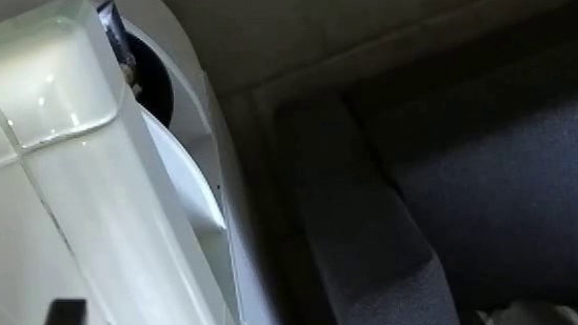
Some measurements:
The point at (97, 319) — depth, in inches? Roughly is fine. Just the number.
16
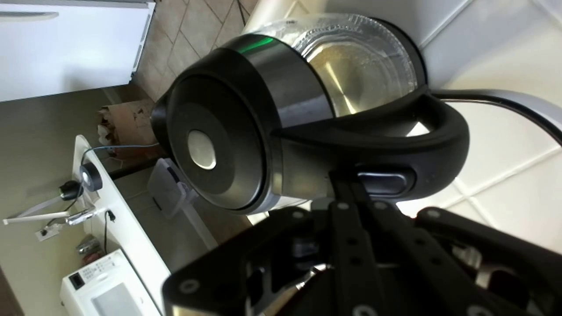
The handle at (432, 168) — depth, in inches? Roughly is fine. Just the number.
7
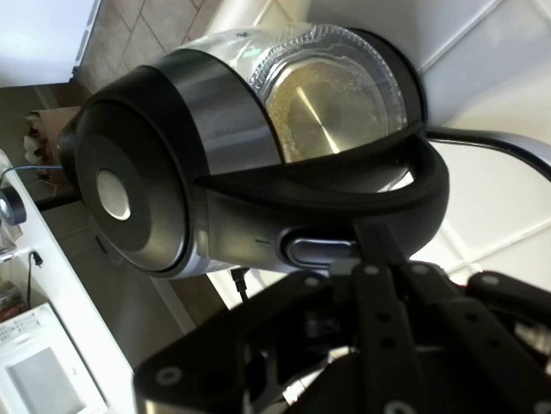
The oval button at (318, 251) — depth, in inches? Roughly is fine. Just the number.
7
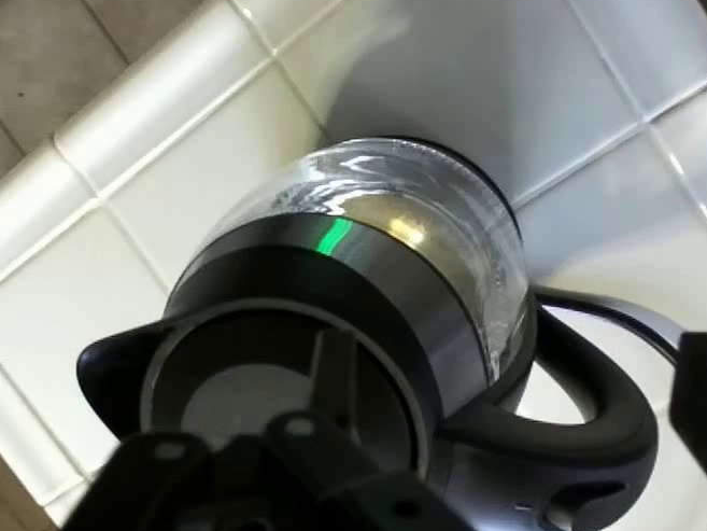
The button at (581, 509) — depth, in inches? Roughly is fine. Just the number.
11
